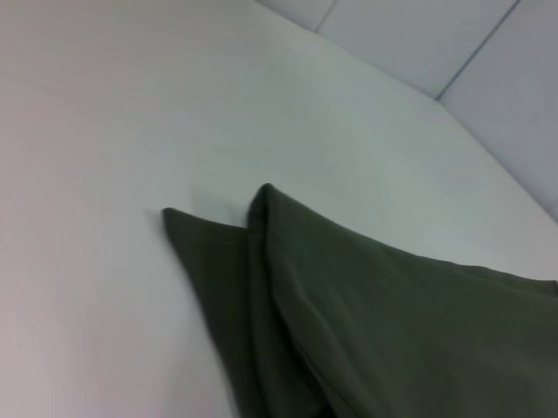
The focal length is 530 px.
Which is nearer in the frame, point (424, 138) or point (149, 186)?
point (149, 186)

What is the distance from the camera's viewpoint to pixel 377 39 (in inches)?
42.91

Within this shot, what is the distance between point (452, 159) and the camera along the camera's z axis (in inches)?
34.57

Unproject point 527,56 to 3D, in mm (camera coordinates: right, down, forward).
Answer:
(526, -326, 1114)

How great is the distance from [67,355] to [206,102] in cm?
31.9

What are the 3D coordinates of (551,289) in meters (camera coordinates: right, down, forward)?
(0.317, 0.088, 0.611)

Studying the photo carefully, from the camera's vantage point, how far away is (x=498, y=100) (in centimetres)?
114.6

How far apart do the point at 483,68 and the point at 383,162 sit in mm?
675

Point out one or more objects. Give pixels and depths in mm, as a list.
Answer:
- shirt (392,331): 358 mm

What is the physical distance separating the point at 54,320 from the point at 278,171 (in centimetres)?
27.1

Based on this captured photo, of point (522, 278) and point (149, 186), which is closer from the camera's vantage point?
point (149, 186)

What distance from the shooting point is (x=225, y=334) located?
0.888ft

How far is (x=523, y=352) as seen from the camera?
0.45 meters

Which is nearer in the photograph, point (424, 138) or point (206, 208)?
point (206, 208)

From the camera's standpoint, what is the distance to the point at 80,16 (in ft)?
1.56

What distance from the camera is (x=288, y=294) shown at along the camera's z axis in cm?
30.8

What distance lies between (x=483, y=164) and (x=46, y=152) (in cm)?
87.5

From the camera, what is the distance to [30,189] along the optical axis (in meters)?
0.28
